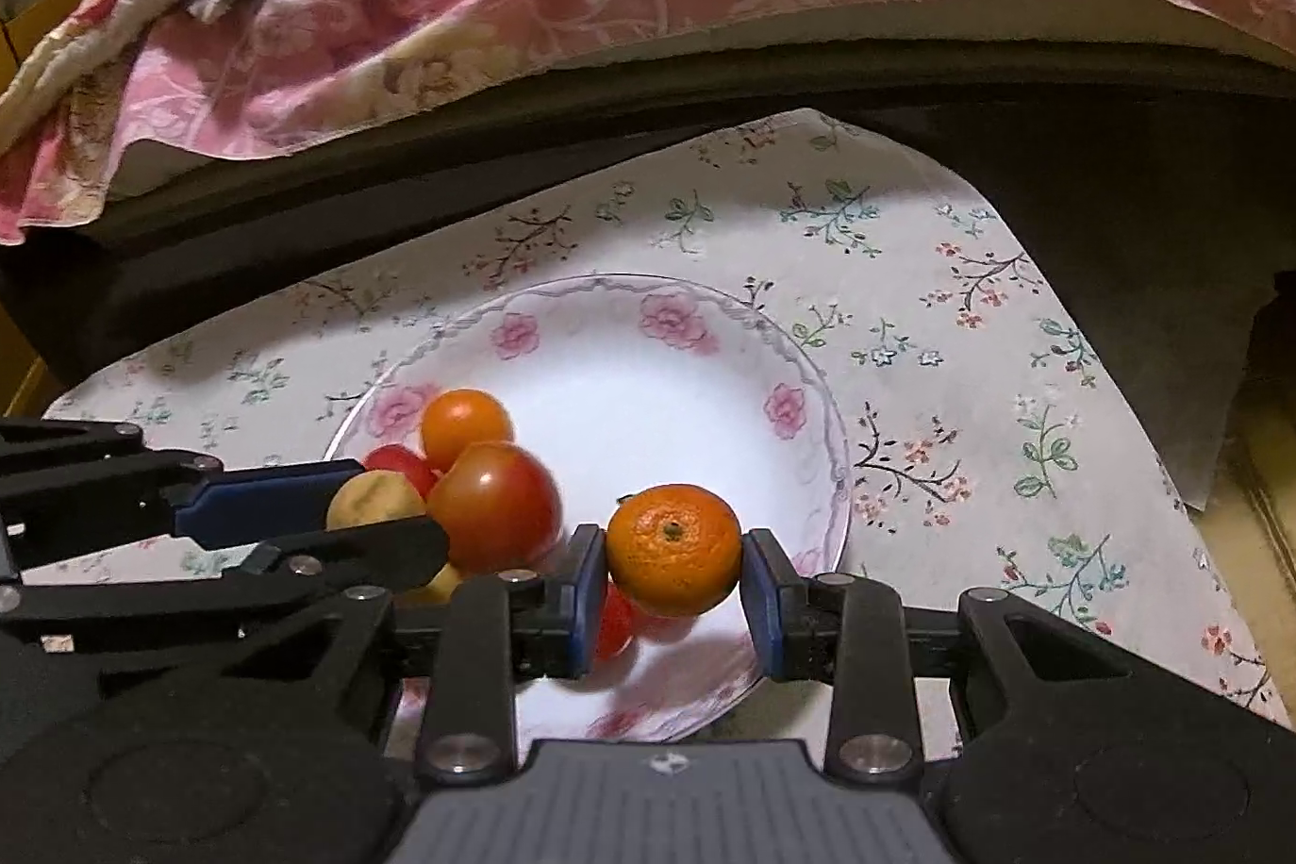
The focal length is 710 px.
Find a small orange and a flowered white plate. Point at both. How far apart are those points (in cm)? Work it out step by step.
Small orange: pixel (673, 550), depth ≈ 13.8 cm
Flowered white plate: pixel (662, 331), depth ≈ 26.8 cm
Difference in the image plane ≈ 5.3 cm
Depth difference = 26.8 − 13.8 = 13.0 cm
Total distance = √(difference in the image plane² + depth difference²) = √(5.3² + 13.0²) = 14.0 cm
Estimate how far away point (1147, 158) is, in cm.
34.8
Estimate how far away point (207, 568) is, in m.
0.250
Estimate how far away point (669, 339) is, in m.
0.268
